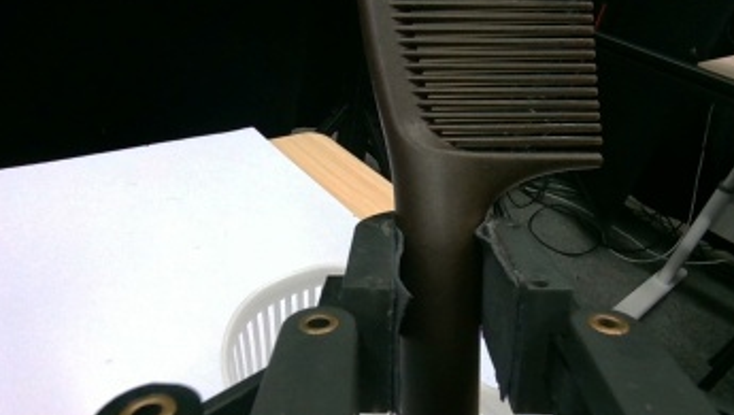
Pixel x=260, y=281 — depth? [millimeters] Answer: 358
Pixel x=439, y=71 — depth? [millimeters] Answer: 95
The basket at x=258, y=330 — depth? [millimeters] Answer: 227
The dark brown comb at x=481, y=98 — depth? [millimeters] Answer: 95
Pixel x=258, y=237 — depth? [millimeters] Answer: 403
Pixel x=586, y=324 — depth? [millimeters] Answer: 65
Compute the depth of pixel x=447, y=407 in camera coordinates. [millimeters] Answer: 92
I want the one farther from the camera, pixel x=541, y=58 or pixel x=688, y=1. Answer: pixel x=688, y=1
